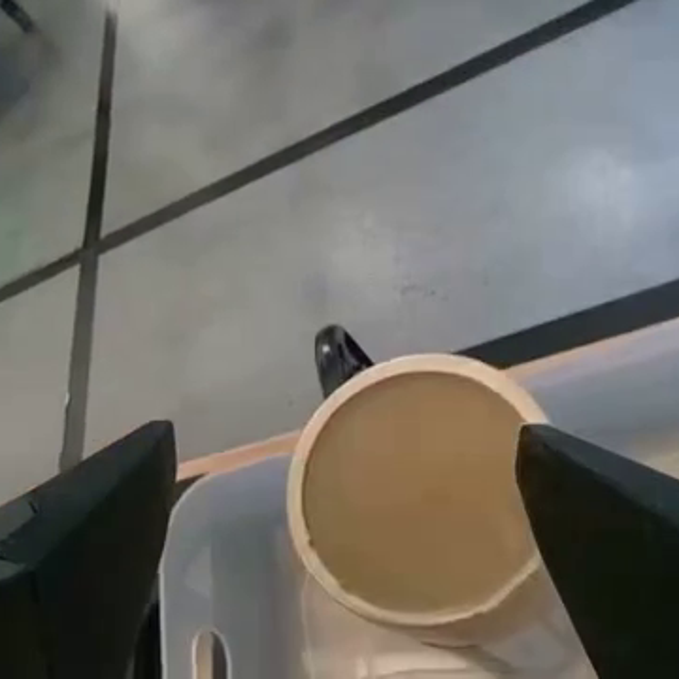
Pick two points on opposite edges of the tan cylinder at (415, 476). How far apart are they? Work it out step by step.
True size ≈ 5.7 cm
Edge pixels: (412, 627), (419, 356)
Size in pixels = √((419 - 412)² + (627 - 356)²) = 271 px
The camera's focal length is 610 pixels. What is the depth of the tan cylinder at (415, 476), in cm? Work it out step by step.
Depth = focal length × true size / size in pixels = 610 × 5.7 / 271 = 12.8 cm
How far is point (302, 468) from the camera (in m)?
0.140
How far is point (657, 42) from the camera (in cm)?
132.3
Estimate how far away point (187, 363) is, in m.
1.512
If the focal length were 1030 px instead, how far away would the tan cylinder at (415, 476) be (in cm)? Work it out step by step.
Depth = focal length × true size / size in pixels = 1030 × 5.7 / 271 = 21.7 cm
